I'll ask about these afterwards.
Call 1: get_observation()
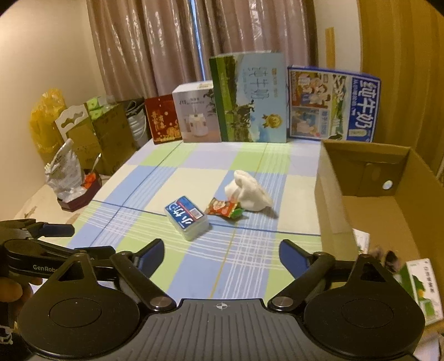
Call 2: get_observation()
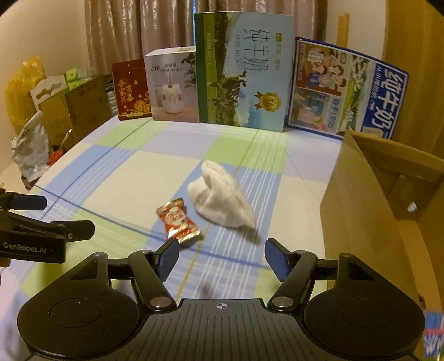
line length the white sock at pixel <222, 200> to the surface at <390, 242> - 0.173 metres
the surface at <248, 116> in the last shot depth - 0.436 metres
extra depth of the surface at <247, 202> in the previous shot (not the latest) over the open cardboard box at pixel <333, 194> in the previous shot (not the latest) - 0.141 metres
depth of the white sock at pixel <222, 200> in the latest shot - 0.230 metres
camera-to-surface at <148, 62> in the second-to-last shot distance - 1.197 metres
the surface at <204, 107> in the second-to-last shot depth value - 0.567 metres
